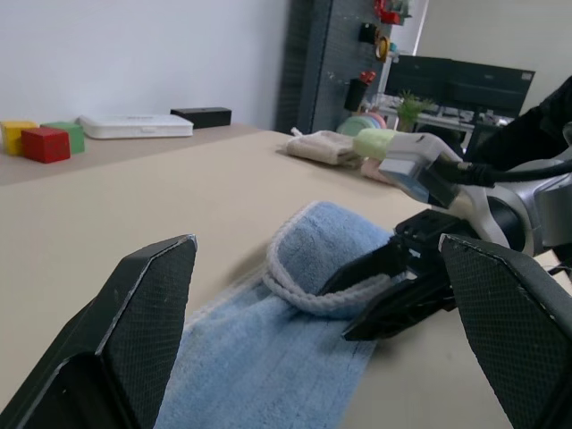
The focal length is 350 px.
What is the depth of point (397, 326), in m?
0.223
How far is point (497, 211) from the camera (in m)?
0.224
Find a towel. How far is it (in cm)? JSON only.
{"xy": [261, 362], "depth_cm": 19.3}
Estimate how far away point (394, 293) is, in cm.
22.4
